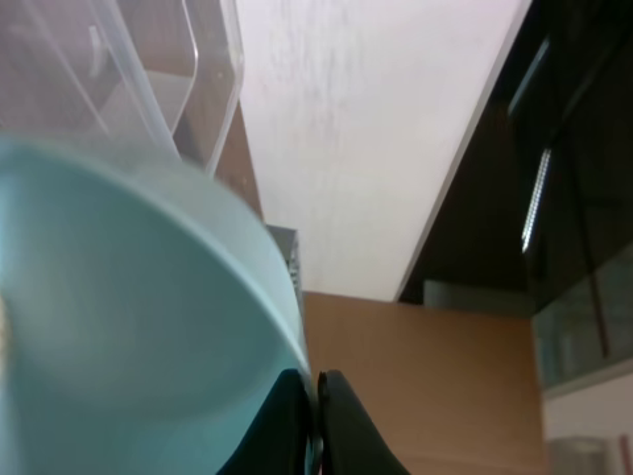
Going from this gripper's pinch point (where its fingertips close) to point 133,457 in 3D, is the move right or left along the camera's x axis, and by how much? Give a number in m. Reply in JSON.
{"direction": "left", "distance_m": 0.057}

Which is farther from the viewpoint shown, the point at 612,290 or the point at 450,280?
the point at 612,290

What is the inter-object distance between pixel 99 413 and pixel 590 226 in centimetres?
187.1

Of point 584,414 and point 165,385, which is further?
point 584,414

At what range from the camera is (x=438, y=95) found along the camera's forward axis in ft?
1.981

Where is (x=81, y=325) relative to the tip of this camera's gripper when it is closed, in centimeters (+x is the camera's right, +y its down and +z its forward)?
(-7.3, -0.6, 4.0)

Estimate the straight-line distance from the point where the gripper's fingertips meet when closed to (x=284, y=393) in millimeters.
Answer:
18

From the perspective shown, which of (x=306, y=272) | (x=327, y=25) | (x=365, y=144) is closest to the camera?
(x=327, y=25)

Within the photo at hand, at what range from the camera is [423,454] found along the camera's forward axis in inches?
42.80

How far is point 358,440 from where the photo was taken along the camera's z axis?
0.062 metres

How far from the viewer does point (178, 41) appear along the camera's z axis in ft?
0.973

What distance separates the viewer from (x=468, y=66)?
559 millimetres

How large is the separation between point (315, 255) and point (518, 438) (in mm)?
709

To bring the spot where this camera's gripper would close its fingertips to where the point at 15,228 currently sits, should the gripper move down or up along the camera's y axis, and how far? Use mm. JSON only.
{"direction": "up", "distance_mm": 36}

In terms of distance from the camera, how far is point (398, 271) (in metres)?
1.110

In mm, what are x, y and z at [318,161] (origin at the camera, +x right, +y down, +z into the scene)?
(3, -135, 761)

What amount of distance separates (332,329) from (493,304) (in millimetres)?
489

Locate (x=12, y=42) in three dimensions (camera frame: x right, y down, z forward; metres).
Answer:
(-0.125, -0.080, 0.173)

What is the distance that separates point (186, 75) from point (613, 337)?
72.33 inches

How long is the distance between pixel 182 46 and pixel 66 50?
143mm

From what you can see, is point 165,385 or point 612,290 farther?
point 612,290

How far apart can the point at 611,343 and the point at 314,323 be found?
1189 mm

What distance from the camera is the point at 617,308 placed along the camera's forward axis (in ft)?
5.126

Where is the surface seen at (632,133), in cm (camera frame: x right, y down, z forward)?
(103.9, -34.1, 140.8)

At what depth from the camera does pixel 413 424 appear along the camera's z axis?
1119mm

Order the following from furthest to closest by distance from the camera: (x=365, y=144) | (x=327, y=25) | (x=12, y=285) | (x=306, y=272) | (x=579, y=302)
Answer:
(x=579, y=302), (x=306, y=272), (x=365, y=144), (x=327, y=25), (x=12, y=285)

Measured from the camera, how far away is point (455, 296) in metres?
1.290
